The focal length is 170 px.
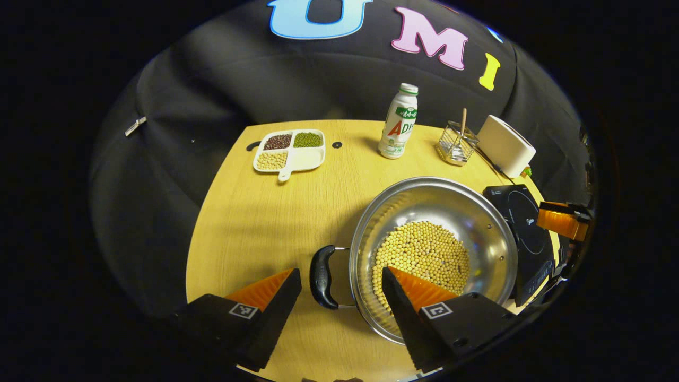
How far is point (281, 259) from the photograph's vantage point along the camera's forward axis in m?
0.23

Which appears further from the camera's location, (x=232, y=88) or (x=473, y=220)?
(x=232, y=88)

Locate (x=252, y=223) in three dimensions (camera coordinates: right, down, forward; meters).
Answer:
(-0.150, 0.058, 0.264)

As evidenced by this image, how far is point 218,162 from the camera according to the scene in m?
0.55

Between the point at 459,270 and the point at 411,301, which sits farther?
the point at 459,270

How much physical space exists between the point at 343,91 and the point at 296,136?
245mm

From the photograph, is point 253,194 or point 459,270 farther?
point 253,194

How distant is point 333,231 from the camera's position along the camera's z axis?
266 mm

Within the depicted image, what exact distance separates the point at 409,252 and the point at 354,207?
5.13 inches

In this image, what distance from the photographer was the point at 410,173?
0.37 m

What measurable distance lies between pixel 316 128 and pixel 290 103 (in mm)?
137

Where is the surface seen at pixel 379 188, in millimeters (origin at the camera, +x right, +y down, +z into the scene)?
(80, -12, 329)

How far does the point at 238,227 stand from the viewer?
0.26 metres

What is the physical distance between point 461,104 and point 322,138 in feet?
1.98

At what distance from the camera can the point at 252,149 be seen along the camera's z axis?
39.6 cm

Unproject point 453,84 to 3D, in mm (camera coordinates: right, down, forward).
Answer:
(436, -470, 395)

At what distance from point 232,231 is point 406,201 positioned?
30.1 cm

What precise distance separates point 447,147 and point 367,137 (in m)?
0.24

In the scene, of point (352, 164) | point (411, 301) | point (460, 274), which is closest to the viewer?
point (411, 301)

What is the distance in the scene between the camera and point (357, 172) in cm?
35.8

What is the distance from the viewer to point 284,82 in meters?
0.39

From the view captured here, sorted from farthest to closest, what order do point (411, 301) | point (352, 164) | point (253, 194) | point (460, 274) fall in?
point (352, 164) → point (253, 194) → point (460, 274) → point (411, 301)

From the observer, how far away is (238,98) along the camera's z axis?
0.38m
